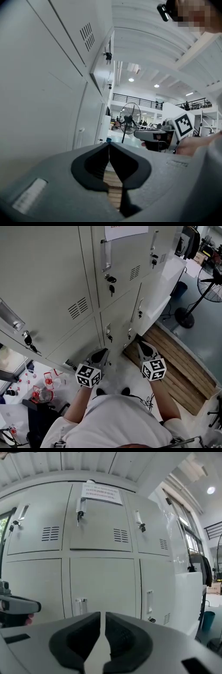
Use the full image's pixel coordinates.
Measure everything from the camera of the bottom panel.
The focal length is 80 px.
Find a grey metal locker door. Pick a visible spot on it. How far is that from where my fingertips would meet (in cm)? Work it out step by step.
Where the fingertips would meet: pixel (99, 612), depth ≈ 10.7 cm
Grey metal locker door: pixel (102, 584), depth ≈ 29.6 cm
Ahead = object depth - fingertip depth = 29.6 - 10.7 = 18.9 cm
Right of the fingertips ≈ 0.0 cm
Down from the fingertips ≈ -1.7 cm
Distance = sqrt(ahead^2 + right^2 + down^2) = sqrt(18.9^2 + 0.0^2 + (-1.7)^2) = 19.0 cm
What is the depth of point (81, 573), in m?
0.28
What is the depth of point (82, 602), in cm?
27.2
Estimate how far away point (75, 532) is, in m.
0.27
